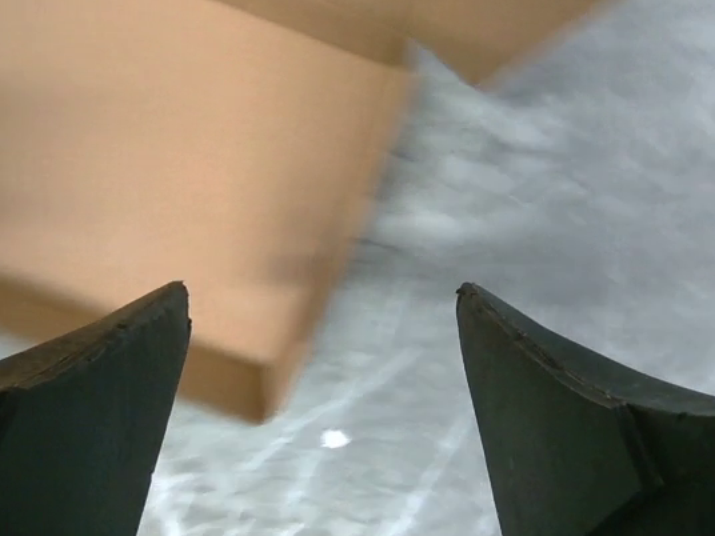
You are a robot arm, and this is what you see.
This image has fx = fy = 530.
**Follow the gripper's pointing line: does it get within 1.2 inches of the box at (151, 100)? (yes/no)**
no

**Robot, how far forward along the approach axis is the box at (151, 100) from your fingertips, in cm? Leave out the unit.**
8.2

